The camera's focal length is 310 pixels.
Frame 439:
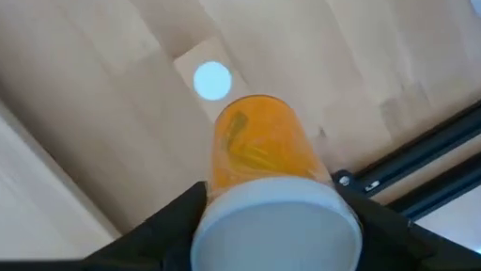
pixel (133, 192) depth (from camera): 0.301 m.
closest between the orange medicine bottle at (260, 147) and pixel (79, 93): The orange medicine bottle at (260, 147).
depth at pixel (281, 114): 0.110 m.
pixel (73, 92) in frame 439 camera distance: 0.267 m.
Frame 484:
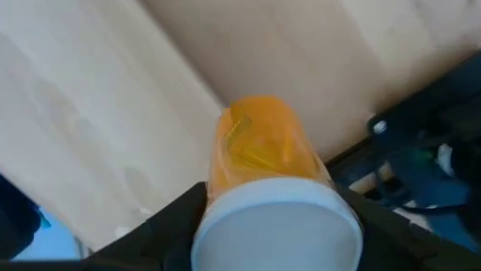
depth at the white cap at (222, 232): 0.071 m.
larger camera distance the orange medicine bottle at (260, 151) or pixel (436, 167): Pixel (436, 167).
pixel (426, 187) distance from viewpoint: 0.274 m.
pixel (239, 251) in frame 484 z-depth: 0.073 m.
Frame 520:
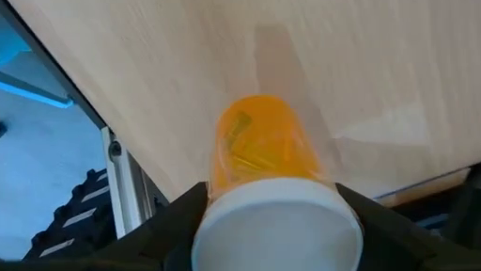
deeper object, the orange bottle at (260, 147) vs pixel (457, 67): Pixel (457, 67).
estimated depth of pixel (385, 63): 0.135 m.
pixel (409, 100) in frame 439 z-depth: 0.287 m.
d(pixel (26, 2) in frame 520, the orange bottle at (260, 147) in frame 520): 0.120 m.
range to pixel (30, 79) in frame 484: 0.239 m.
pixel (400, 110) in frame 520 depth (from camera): 0.146 m.
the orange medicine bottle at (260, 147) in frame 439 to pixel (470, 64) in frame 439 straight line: 0.289 m.
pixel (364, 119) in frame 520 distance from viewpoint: 0.150 m.
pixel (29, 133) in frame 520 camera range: 1.188 m.
